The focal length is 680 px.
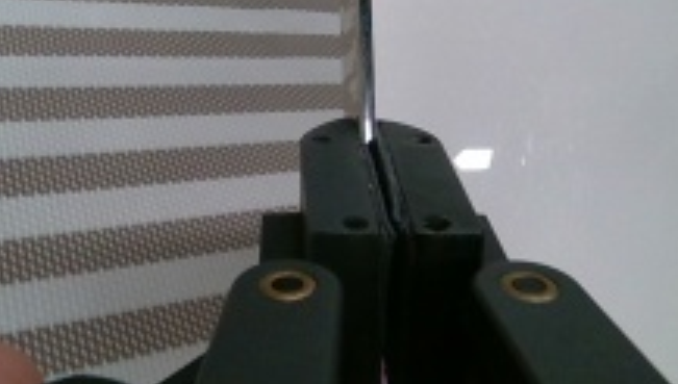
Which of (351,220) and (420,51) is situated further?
(420,51)

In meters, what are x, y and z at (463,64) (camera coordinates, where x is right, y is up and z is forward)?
(0.030, 0.031, 0.161)

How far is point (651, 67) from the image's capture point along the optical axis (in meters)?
0.18

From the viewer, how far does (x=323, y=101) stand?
23.4 centimetres

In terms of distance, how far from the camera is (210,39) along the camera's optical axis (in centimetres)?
22.3

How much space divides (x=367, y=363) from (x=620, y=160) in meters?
0.12

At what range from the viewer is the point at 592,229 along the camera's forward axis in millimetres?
167

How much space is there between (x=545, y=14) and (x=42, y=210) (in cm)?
13.6

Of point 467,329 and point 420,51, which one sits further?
point 420,51

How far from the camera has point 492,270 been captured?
76mm

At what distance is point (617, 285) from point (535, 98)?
0.05 m

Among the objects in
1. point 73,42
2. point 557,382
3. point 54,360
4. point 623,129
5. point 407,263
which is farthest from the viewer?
point 73,42

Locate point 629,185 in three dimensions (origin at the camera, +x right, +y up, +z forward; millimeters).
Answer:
(72, 2, 172)

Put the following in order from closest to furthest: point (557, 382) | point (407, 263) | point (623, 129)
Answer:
point (557, 382) → point (407, 263) → point (623, 129)

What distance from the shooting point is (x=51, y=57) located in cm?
19.0

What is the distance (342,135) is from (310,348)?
47 mm

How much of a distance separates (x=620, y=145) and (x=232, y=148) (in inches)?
4.23

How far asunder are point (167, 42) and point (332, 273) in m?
0.16

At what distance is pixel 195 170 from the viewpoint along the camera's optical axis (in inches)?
7.65

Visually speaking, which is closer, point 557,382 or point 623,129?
point 557,382

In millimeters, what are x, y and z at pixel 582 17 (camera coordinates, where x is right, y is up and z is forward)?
(63, 46, 176)

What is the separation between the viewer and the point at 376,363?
0.08 m

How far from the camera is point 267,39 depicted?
0.24 metres
